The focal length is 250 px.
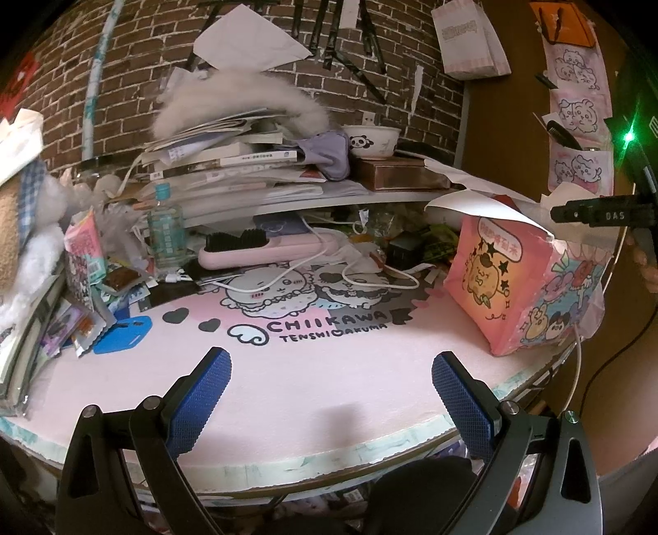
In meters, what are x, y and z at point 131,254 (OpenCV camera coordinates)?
(-0.290, -0.039, 0.290)

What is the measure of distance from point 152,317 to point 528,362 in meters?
0.41

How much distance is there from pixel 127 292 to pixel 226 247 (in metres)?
0.14

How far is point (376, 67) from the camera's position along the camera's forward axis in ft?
1.78

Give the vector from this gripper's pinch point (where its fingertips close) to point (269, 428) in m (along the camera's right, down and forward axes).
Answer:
(-0.039, 0.062, 0.013)

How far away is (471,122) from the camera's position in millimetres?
615

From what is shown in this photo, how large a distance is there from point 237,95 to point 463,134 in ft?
2.44

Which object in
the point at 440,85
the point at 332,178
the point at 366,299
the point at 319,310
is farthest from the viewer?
the point at 440,85

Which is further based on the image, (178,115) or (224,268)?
(178,115)

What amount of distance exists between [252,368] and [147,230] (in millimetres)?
268

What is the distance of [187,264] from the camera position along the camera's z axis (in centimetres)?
29.8

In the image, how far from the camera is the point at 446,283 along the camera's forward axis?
32.4 cm

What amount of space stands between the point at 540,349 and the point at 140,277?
0.50 meters

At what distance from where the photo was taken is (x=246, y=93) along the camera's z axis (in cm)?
37.4

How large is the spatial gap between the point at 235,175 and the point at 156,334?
0.25 m

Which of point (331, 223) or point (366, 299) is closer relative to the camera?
point (366, 299)

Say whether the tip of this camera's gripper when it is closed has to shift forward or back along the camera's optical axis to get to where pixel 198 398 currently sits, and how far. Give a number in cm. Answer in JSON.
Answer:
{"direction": "back", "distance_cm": 5.3}

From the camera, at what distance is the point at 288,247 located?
33.0cm

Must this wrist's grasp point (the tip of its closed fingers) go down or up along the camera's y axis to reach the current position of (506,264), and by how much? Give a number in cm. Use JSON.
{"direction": "up", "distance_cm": 5.1}

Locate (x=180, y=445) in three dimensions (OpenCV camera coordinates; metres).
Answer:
(-0.049, 0.054, 0.060)

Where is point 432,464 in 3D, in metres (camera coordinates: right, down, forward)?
(0.123, 0.217, 0.224)

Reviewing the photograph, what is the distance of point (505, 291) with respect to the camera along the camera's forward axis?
20.6 cm

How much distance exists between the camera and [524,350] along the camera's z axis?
0.22m

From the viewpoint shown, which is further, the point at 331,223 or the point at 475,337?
the point at 331,223

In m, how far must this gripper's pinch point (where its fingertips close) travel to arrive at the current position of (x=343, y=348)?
0.09

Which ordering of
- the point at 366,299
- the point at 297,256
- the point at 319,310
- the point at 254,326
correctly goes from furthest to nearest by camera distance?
the point at 297,256 > the point at 366,299 > the point at 319,310 > the point at 254,326

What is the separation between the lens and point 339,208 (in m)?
0.46
